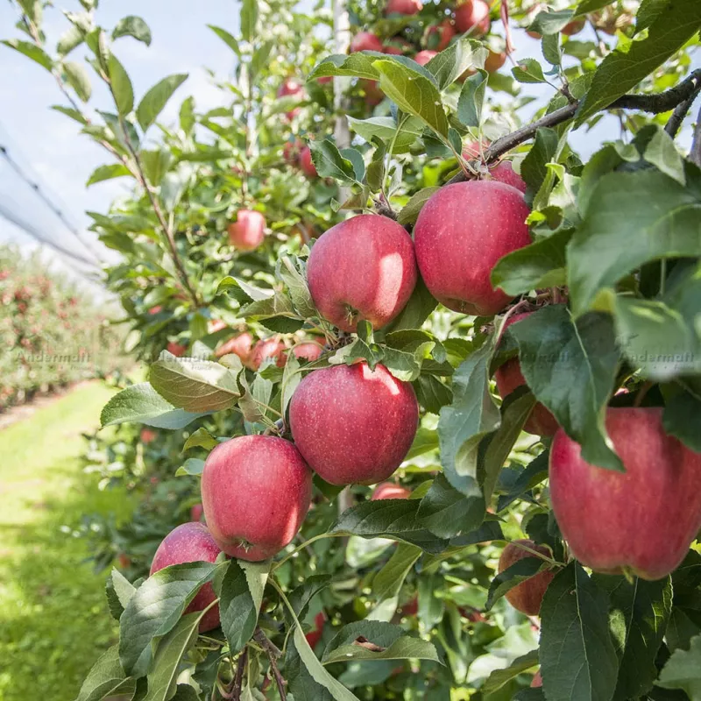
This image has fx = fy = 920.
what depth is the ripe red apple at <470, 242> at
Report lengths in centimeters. 54.5 cm
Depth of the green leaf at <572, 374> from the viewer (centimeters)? 43.8 cm
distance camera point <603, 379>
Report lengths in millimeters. 428 mm
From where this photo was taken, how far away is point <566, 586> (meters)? 0.595 m
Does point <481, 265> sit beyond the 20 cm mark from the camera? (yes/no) yes
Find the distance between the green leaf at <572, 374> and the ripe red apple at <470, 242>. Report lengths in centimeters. 13.5 cm
